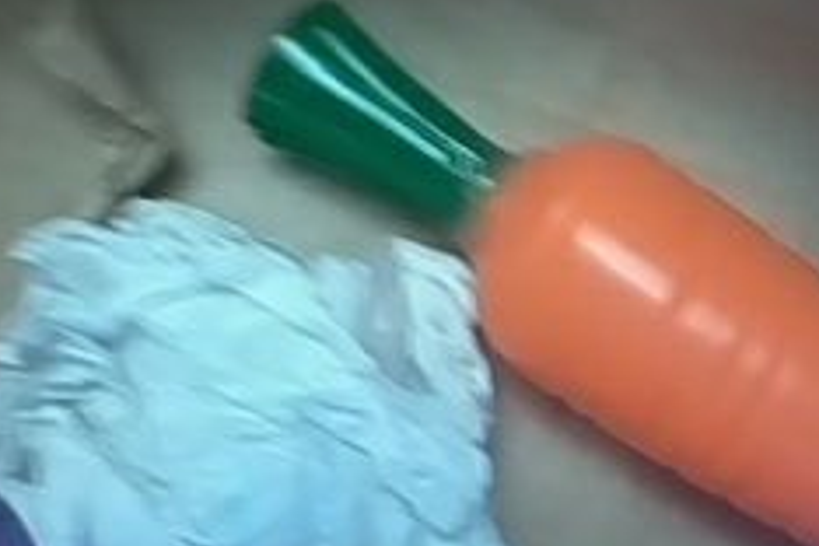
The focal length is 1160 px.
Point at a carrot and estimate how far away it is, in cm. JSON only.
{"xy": [631, 288], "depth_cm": 12.0}
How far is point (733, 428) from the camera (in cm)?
11.8
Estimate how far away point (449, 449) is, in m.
0.101
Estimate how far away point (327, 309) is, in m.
0.098
